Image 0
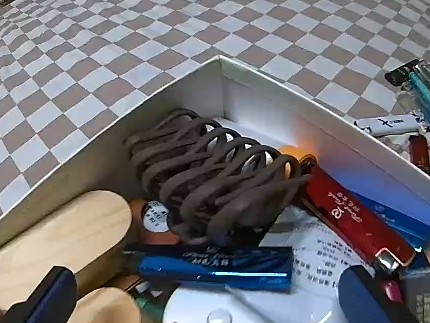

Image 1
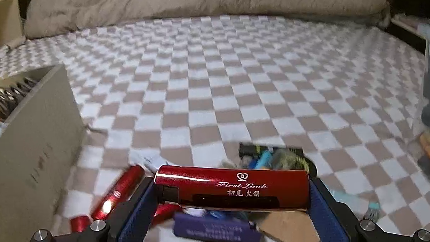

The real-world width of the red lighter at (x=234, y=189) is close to 2.0 centimeters.
